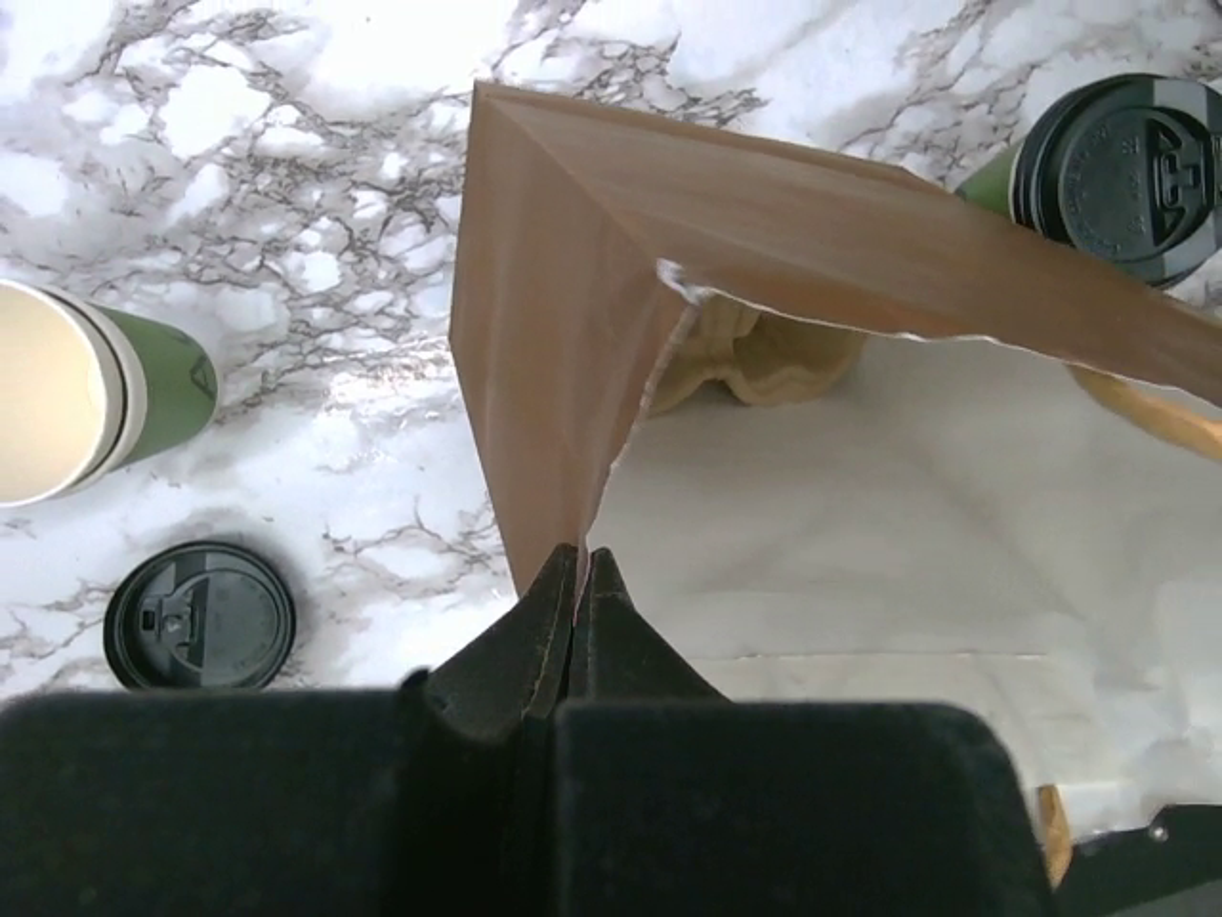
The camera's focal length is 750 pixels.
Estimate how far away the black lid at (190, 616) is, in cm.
37.7
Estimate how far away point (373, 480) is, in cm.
41.9
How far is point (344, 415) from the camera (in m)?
0.41
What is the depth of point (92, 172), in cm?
39.0
